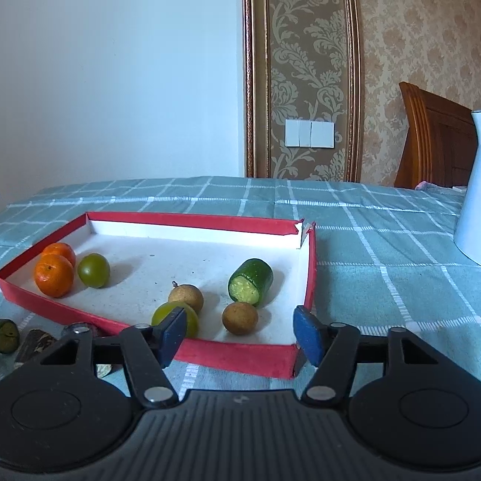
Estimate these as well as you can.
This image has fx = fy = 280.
Which item is narrower across in real life, the small tan fruit @ (239, 316) or the white wall switch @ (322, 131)?
The small tan fruit
quick one: does the small tan fruit @ (239, 316) move right or left to get to the white wall switch?
Right
Along the camera's depth axis, is the white wall switch farther or closer than the green round fruit @ (94, 268)?
Farther
To be horizontally centred in the wrist-camera photo, does the green round fruit @ (94, 268) need to move right or left?
Right
The white wall switch doesn't move. Which direction in the frame, up or down, does the small tan fruit @ (239, 316) have to travel to reach it?
Up
Quick one: is the white wall switch farther from the lens than the small tan fruit @ (239, 316), or closer?
Farther
Which direction on screen, down or up, brings the white wall switch to the green round fruit @ (94, 268)?
Down
